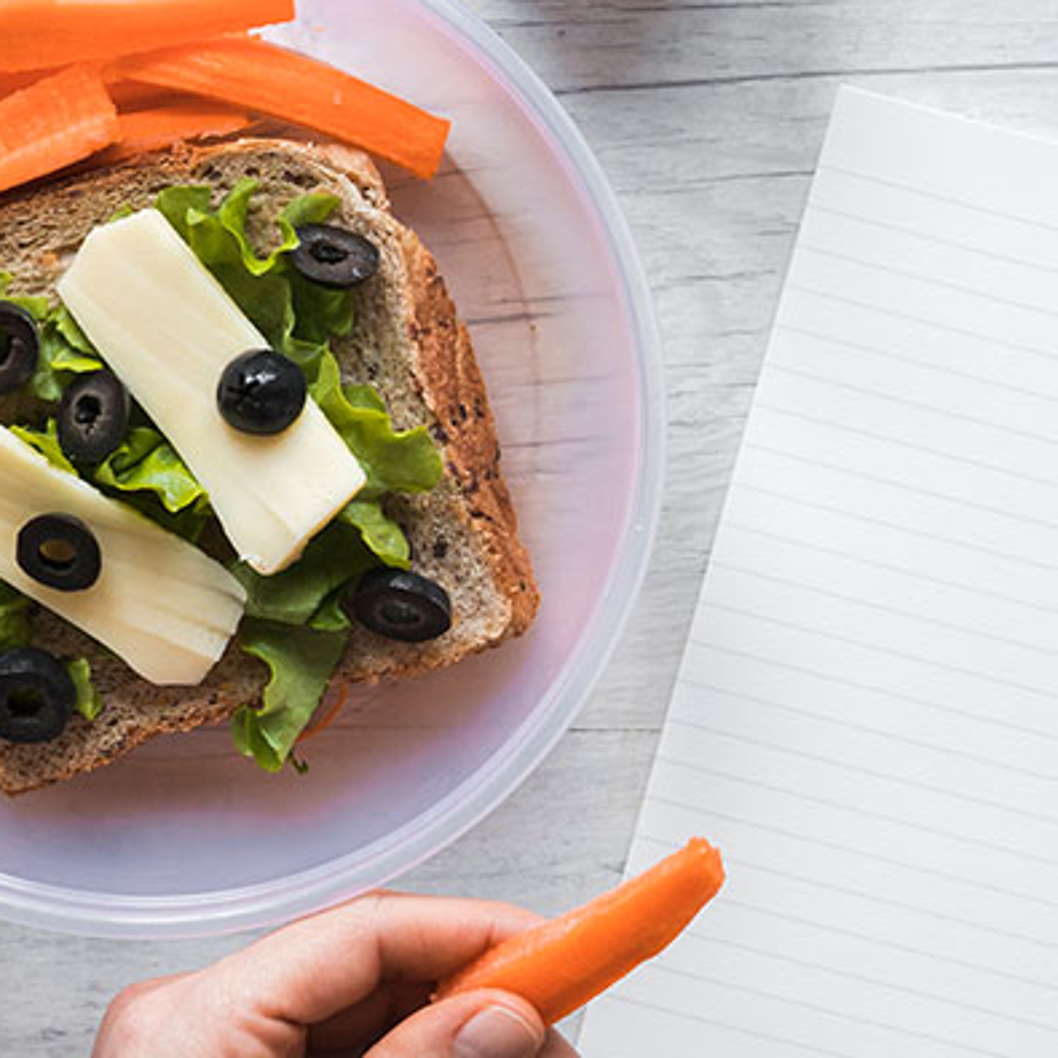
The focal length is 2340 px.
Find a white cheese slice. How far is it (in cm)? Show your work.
Position in the image: (183, 381)
Edges: (95, 231), (309, 539)
Apparent span = √((309 - 95)² + (539 - 231)²) = 375 px
Physical span ≈ 6.5 cm
Depth = focal length × physical span / apparent span = 2340 × 6.5 / 375 = 40.6 cm
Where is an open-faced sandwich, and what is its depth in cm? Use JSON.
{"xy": [172, 451], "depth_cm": 41.3}
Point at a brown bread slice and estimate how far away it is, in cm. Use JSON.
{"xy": [376, 357], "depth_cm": 42.6}
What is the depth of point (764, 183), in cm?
44.1
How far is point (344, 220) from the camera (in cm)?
42.1
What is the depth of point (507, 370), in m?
0.446
